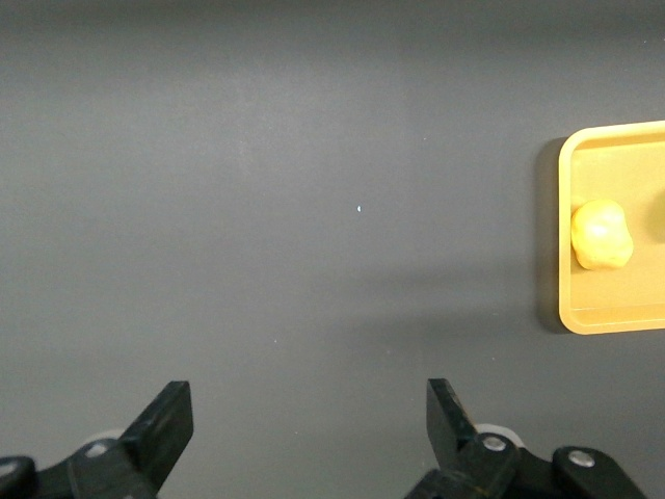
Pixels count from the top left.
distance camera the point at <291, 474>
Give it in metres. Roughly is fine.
That's 0.61 m.

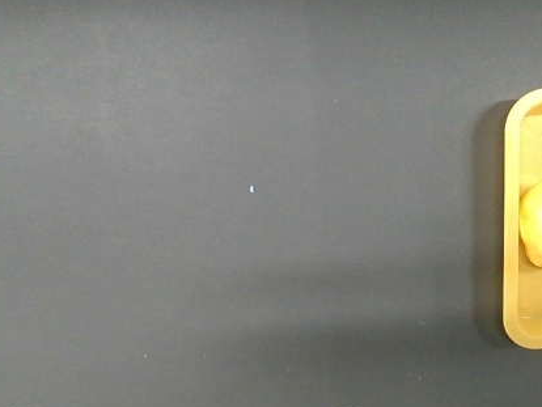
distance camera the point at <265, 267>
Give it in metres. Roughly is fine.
That's 0.55 m.

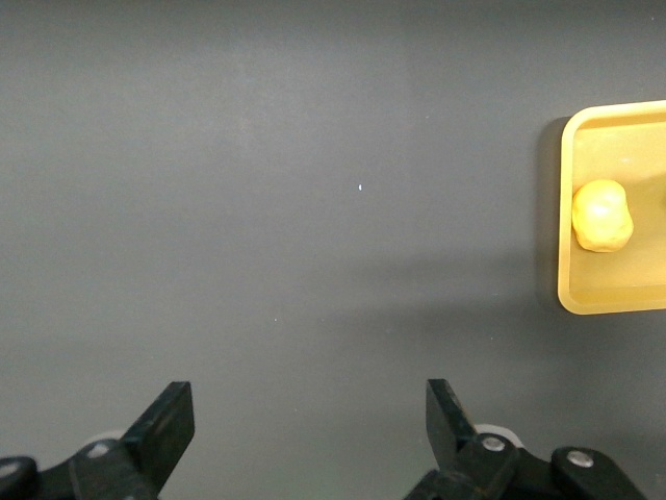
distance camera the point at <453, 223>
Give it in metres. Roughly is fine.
That's 0.54 m.

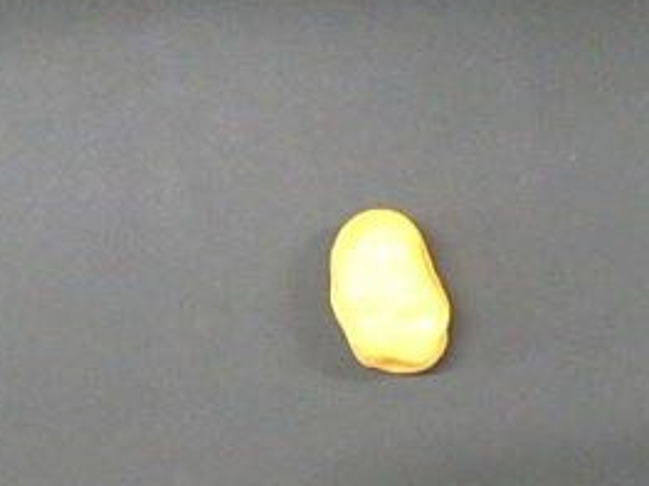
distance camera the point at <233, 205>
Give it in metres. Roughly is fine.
That's 0.58 m.

